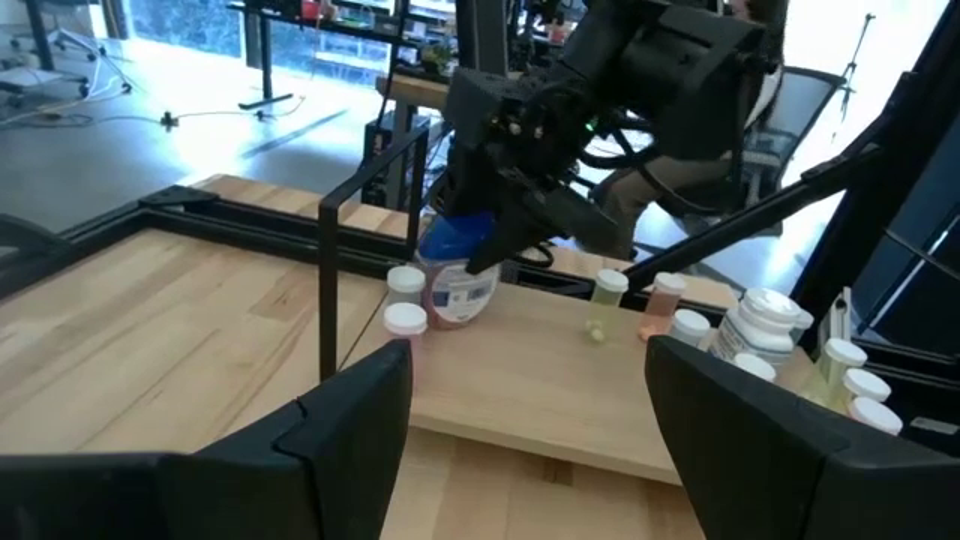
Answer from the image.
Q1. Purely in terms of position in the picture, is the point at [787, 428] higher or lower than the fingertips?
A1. In the picture, the point at [787, 428] appears lower than the fingertips.

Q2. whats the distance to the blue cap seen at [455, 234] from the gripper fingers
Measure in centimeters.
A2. Looks like 26.0 cm.

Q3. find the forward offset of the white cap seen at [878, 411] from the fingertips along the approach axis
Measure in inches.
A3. Something like 6.2 in.

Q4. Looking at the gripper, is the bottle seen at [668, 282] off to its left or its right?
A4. It's right for the bottle seen at [668, 282].

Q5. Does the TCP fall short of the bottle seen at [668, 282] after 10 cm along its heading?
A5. Yep.

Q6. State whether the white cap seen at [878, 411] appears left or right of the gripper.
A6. I'd say right.

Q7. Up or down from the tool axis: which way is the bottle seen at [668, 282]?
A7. To aim directly at the bottle seen at [668, 282], the end effector must shift, in its own frame, down.

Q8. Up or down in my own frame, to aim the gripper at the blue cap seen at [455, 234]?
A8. To aim directly at the blue cap seen at [455, 234], the end effector must shift, in its own frame, down.

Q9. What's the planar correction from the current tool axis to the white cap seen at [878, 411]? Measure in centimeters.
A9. It's 23.5 cm to the right and 12.8 cm down in the gripper's frame.

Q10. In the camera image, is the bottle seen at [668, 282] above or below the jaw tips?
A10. In the camera image, the bottle seen at [668, 282] is above the jaw tips.

